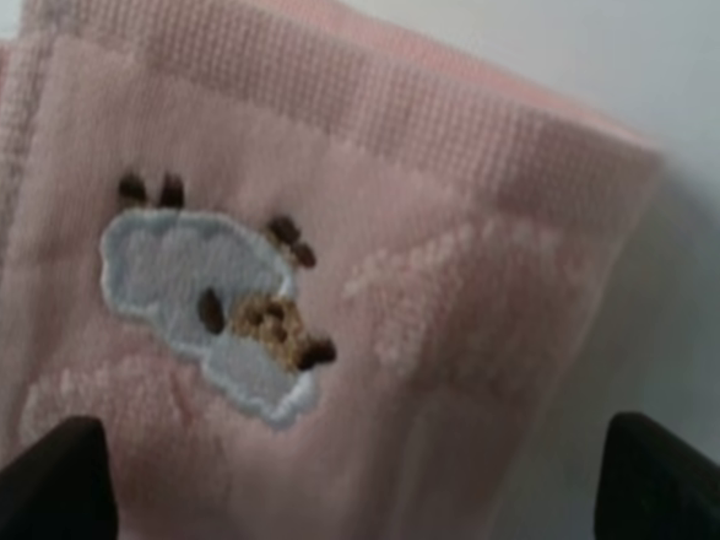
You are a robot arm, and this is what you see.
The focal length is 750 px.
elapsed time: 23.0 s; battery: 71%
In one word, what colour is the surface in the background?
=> white
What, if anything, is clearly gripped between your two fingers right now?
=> nothing clearly gripped
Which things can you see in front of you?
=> a pink cloth with an embroidered animal, two dark gripper fingertips
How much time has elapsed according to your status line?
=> 23.0 s
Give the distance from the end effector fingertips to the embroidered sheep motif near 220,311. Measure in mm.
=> approx. 29 mm
